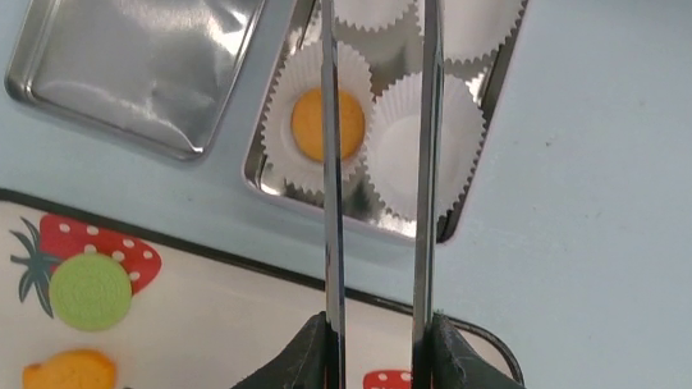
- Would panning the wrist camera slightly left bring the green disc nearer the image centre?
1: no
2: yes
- 2
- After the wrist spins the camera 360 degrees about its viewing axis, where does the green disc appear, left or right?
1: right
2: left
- 2
